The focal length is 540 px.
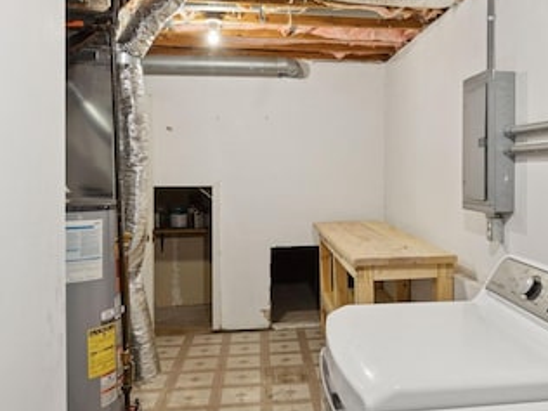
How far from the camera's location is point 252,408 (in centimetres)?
326

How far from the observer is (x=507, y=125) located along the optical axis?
214cm

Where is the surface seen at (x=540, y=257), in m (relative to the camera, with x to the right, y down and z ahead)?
(1.03, 0.20, 1.97)

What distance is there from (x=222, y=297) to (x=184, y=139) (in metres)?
1.36

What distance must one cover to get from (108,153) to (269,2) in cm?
119

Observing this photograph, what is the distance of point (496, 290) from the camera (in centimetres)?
172

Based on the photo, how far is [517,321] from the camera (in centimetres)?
153

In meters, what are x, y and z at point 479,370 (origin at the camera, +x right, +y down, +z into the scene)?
(0.50, 0.40, 1.27)

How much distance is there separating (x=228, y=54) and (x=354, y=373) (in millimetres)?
3741

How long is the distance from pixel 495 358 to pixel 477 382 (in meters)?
0.15

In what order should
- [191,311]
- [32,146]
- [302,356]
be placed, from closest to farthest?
[32,146], [302,356], [191,311]

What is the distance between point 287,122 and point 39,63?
10.8 feet

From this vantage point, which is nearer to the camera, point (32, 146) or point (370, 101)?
point (32, 146)

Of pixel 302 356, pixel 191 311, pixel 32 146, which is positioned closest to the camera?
pixel 32 146

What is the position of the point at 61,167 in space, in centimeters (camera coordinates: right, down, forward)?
(-59, -11, 165)

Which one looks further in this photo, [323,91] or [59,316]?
[323,91]

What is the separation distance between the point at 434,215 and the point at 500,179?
113cm

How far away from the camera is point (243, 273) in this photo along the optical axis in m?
4.76

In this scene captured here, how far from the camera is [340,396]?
57.3 inches

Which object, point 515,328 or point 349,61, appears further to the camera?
point 349,61

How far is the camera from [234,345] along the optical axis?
4392 millimetres

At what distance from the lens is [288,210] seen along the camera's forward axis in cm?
478

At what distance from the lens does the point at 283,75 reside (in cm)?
461
